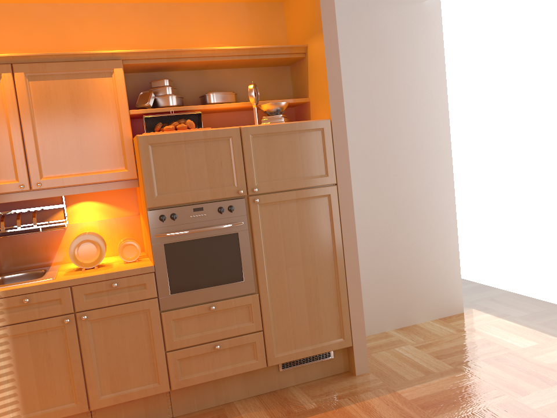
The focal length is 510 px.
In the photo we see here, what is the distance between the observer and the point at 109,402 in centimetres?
288

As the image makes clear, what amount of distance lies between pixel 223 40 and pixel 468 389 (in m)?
2.77

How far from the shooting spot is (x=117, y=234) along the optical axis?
341 cm

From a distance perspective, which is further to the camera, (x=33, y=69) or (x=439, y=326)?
(x=439, y=326)

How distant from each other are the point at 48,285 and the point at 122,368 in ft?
2.05

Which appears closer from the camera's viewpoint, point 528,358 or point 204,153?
point 204,153

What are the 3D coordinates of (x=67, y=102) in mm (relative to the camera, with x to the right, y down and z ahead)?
(-1227, -619, 2973)

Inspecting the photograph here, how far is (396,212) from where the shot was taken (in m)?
4.13

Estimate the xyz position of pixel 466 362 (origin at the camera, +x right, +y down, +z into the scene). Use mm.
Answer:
(1256, 1026, 3427)

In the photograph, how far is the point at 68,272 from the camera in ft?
9.82

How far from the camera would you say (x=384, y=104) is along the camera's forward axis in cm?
404

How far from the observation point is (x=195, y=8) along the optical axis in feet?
11.5

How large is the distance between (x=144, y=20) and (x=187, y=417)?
2548 mm

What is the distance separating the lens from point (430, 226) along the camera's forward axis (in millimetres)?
4249

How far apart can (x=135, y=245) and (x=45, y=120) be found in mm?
881

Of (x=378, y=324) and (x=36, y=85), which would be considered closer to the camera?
(x=36, y=85)

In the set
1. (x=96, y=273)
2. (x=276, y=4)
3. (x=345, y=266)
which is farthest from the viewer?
(x=276, y=4)

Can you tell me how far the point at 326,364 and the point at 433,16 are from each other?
2.85 m

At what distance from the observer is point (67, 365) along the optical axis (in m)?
2.80

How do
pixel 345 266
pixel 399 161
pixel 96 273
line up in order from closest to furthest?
pixel 96 273 < pixel 345 266 < pixel 399 161

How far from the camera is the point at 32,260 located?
3.25 metres

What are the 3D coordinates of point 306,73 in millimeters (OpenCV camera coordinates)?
(190, -926, 3506)

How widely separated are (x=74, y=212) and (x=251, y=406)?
167 cm
